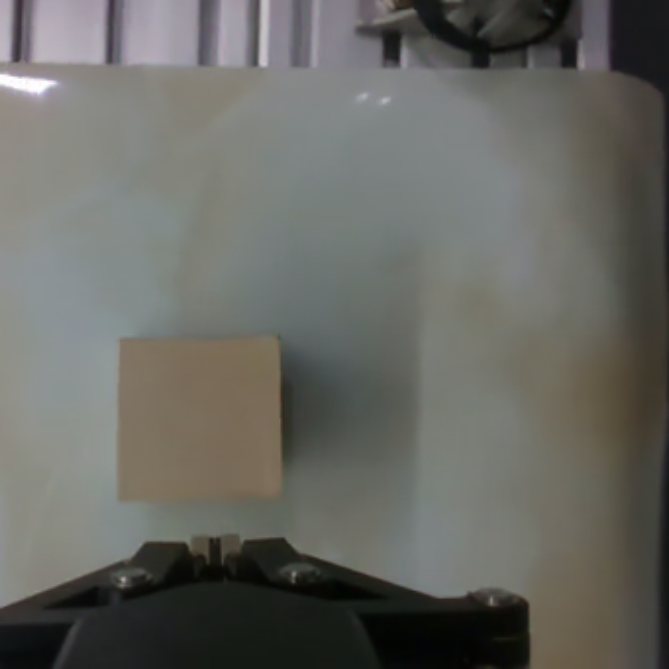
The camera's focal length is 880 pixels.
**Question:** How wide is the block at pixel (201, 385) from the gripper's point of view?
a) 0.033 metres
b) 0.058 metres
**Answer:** b

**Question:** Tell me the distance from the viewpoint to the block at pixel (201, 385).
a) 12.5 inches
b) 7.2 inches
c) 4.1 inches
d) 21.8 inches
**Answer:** a

